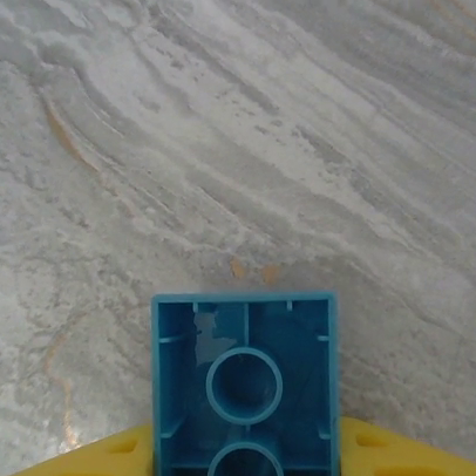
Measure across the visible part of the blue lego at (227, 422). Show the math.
True size ≈ 3.2 cm
Edge pixels: (153, 424), (337, 421)
Apparent size = sqrt((337 - 153)^2 + (424 - 421)^2) = 184 px
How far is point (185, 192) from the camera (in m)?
0.111
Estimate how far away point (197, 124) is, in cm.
11.3
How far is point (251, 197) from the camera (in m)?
0.110
